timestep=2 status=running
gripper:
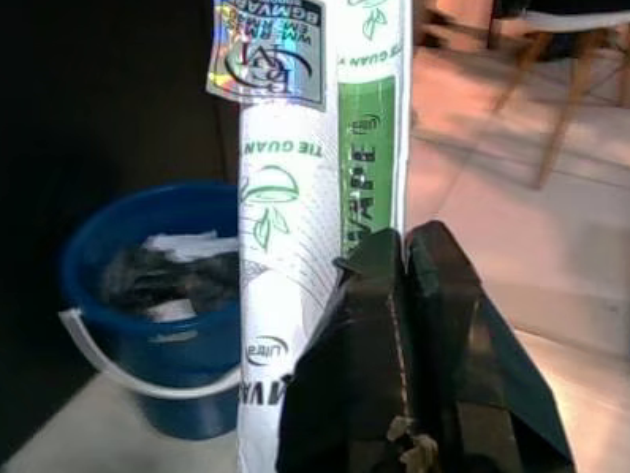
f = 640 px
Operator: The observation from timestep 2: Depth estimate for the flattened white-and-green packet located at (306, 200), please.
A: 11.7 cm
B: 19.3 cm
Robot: A
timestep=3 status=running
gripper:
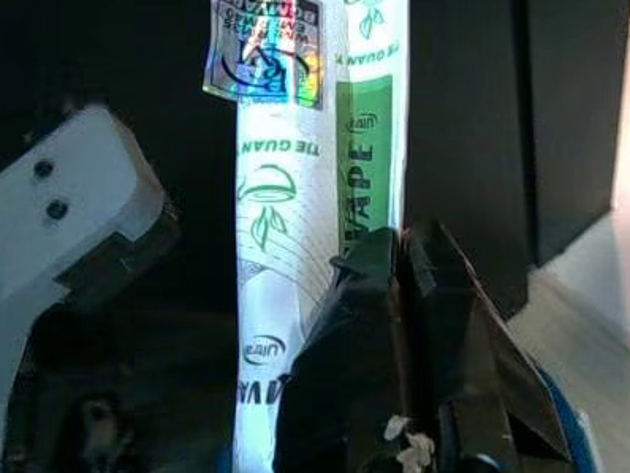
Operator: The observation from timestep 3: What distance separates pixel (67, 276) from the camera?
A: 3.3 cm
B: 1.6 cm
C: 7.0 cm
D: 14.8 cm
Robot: D
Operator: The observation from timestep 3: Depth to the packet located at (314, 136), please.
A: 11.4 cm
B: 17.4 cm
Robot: A
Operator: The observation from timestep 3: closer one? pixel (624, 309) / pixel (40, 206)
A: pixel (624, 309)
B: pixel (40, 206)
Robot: B
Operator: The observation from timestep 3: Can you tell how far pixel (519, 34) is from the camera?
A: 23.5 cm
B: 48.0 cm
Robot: B
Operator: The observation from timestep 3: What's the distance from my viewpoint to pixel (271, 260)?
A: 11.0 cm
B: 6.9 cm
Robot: A
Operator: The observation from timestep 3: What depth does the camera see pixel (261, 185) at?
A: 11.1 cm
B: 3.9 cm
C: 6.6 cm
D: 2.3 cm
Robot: A
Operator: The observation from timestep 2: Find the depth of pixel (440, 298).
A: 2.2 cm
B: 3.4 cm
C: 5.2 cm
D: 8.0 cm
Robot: D
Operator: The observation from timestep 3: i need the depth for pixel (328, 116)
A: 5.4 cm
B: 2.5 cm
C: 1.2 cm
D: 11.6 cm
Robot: D
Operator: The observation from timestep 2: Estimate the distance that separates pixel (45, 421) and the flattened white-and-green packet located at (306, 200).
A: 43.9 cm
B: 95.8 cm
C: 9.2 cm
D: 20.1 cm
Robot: B
